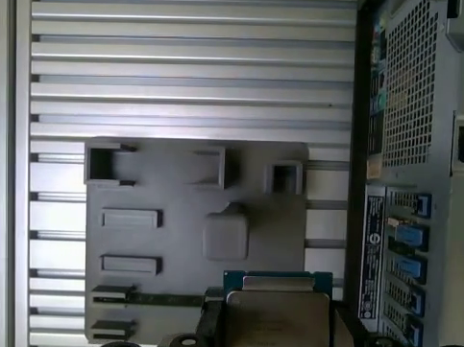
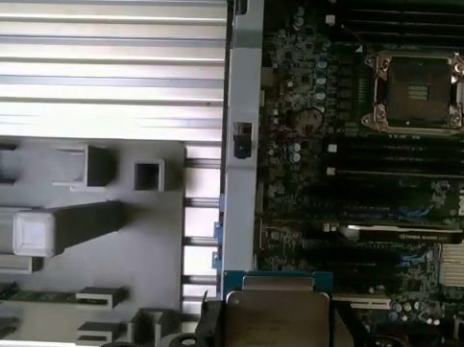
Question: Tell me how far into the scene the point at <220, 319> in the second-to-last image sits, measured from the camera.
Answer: 14.2 cm

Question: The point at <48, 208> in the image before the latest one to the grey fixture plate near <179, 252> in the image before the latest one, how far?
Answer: 14.2 cm

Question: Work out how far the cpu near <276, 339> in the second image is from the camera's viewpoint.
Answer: 15.1 cm

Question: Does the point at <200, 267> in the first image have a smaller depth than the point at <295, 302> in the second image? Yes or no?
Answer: no

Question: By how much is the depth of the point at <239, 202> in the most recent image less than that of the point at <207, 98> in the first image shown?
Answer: 17.8 cm

